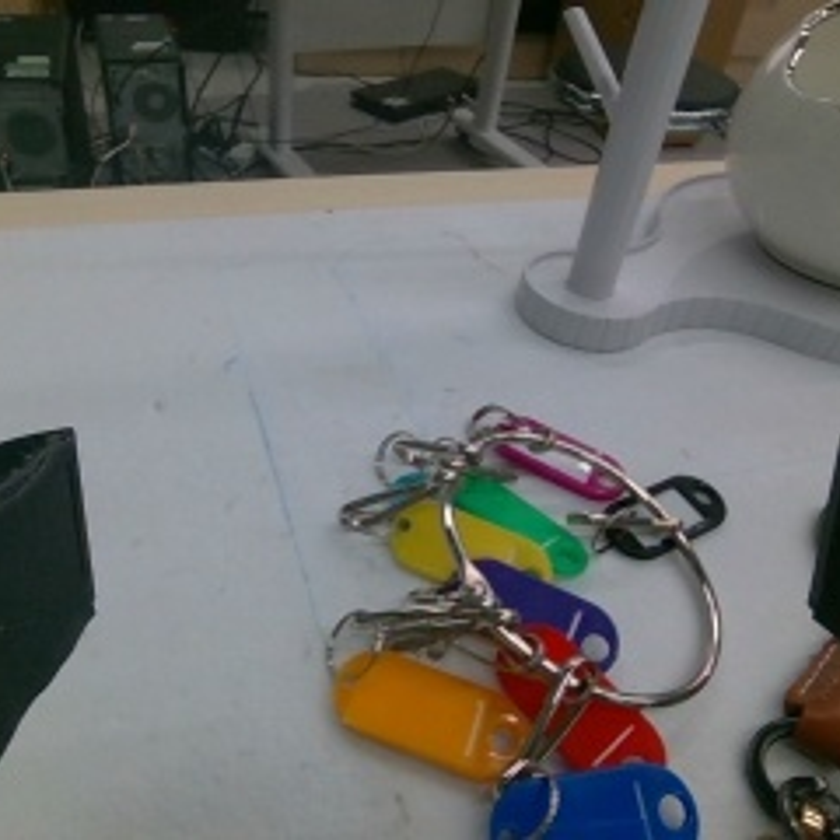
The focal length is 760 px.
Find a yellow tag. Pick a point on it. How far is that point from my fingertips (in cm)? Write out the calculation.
Where the fingertips would meet: at (439, 470), depth ≈ 11.4 cm
Yellow tag: at (428, 712), depth ≈ 18.2 cm
Ahead = object depth - fingertip depth = 18.2 - 11.4 = 6.8 cm
Right of the fingertips ≈ 0.3 cm
Down from the fingertips ≈ 6.3 cm
Straight-line distance = √(ahead² + right² + down²) = √(6.8² + 0.3² + 6.3²) = 9.3 cm
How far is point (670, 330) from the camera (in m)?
0.328
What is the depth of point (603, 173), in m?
0.291
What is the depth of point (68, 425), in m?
0.251
